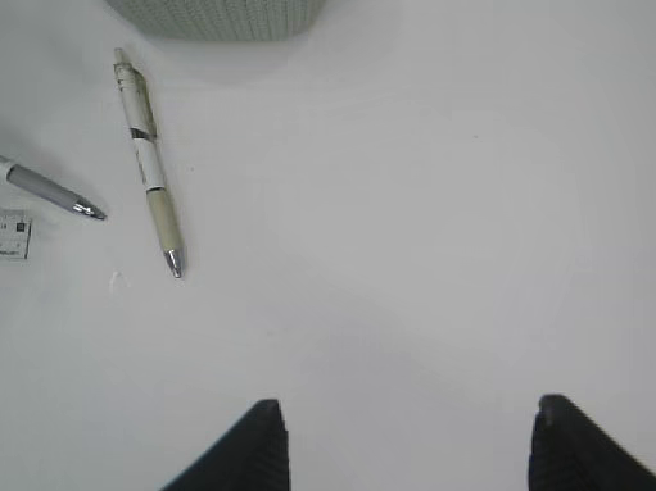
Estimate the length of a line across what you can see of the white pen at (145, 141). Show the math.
Physical size ≈ 14.9 cm
Edge pixels: (123, 51), (180, 276)
Size in pixels = √((180 - 123)² + (276 - 51)²) = 232 px
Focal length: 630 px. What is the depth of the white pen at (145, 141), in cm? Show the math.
Distance from the camera = focal length · physical size / size in pixels = 630 · 14.9 / 232 = 40.5 cm
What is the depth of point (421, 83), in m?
0.425
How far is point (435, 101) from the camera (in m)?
0.424
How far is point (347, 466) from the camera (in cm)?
38.6
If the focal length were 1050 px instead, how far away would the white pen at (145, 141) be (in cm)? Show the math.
Distance from the camera = focal length · physical size / size in pixels = 1050 · 14.9 / 232 = 67.4 cm
